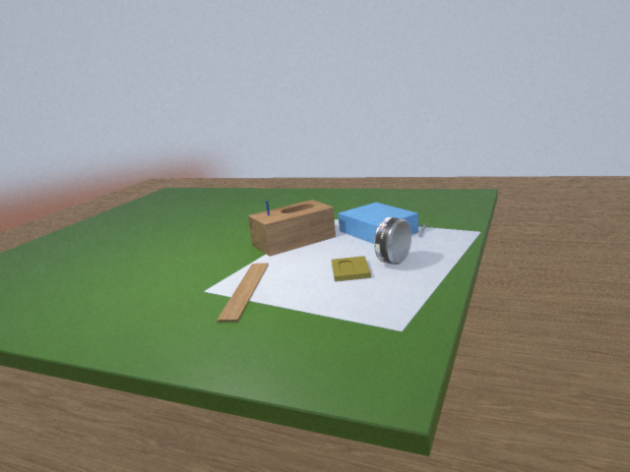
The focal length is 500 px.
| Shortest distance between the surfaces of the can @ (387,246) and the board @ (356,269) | 2.1 cm |
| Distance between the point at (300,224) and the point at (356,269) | 20.5 cm |
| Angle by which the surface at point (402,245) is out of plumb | 0° |
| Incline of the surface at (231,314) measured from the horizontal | 1° |
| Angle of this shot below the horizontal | 19° |
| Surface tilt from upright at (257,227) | 1° |
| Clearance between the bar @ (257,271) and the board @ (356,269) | 12.6 cm |
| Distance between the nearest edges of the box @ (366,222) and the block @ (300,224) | 2.6 cm |
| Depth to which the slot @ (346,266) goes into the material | 0.3 cm |
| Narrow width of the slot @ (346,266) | 2.6 cm |
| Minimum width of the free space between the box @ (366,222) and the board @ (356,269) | 7.9 cm |
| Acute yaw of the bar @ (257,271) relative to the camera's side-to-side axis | 83° |
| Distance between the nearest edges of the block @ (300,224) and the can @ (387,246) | 17.1 cm |
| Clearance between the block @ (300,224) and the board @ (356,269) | 12.5 cm |
